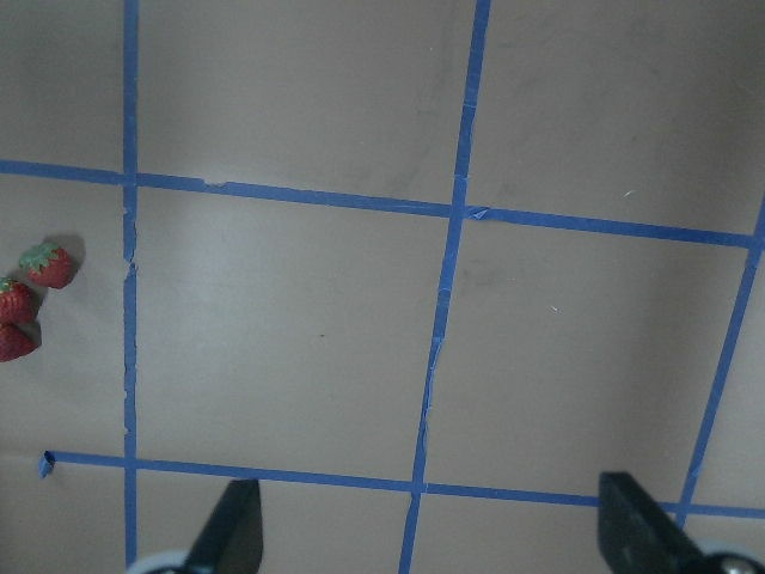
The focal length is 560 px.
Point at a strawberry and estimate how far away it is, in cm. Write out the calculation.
Position in the image: (46, 263)
Edge pixels: (32, 281), (64, 250)
Span in pixels = sqrt((64 - 32)^2 + (281 - 250)^2) = 45 px
Physical span: about 3.0 cm
Depth = focal length * physical span / span in pixels = 560 * 3.0 / 45 = 37.3 cm
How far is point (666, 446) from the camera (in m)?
0.469
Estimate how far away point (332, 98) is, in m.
0.395
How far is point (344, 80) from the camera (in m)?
0.392
